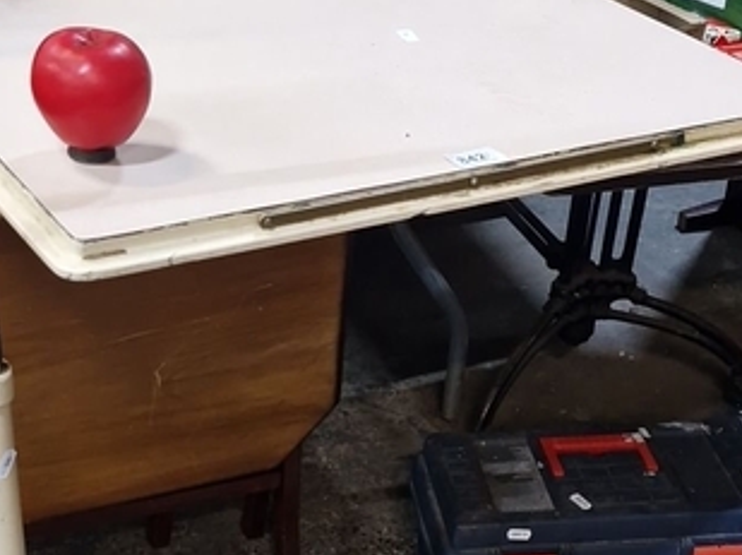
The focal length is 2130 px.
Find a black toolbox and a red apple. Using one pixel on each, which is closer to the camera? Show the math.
Black toolbox: pixel (601, 534), depth ~ 221.2 cm
Red apple: pixel (90, 90), depth ~ 146.7 cm
Compare the depths: 146.7 < 221.2
Closer: red apple
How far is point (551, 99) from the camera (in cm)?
163.1
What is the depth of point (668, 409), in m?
2.74
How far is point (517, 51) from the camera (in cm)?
172.3
